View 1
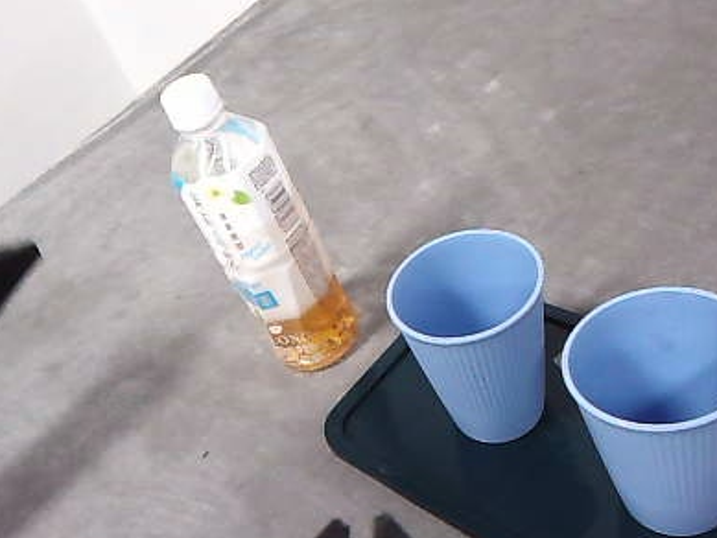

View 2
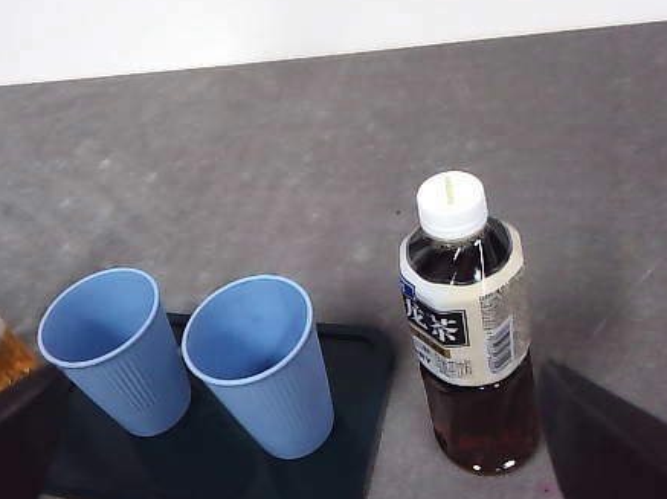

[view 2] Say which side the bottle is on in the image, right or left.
Right.
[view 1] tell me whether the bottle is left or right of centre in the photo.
Left.
